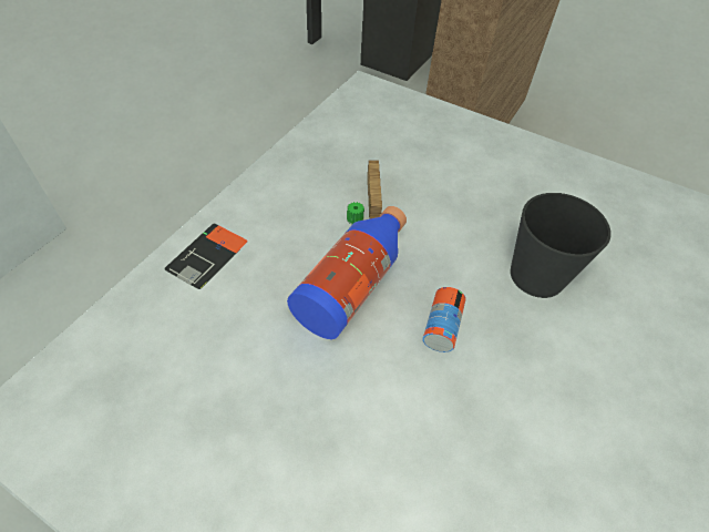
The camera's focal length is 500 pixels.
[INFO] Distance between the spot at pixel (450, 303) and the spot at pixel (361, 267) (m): 0.099 m
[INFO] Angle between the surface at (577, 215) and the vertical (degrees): 9 degrees
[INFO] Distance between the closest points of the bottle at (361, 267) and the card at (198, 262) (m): 0.109 m
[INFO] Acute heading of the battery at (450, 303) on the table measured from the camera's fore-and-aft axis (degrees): 16 degrees
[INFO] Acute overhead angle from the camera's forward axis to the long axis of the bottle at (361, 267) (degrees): 29 degrees
